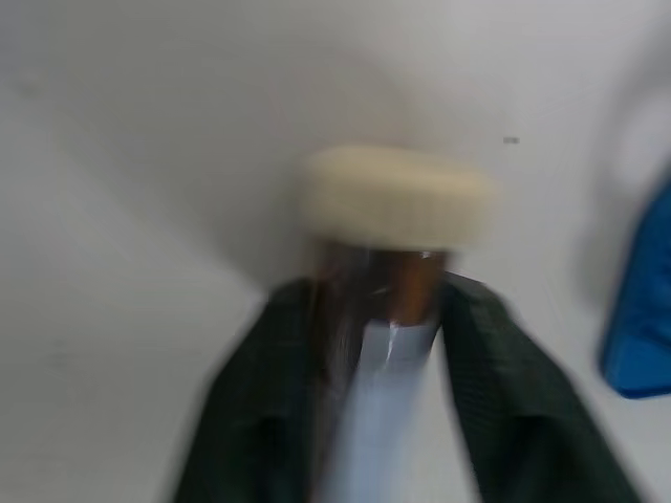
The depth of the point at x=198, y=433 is 6.5 cm.
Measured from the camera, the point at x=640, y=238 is 11.6 cm away.
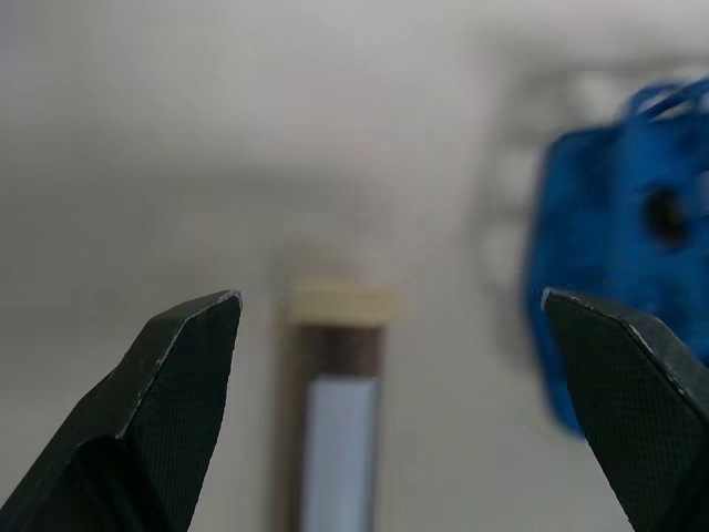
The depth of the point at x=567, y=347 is 9.2 cm.
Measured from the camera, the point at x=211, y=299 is 9.0 cm away.
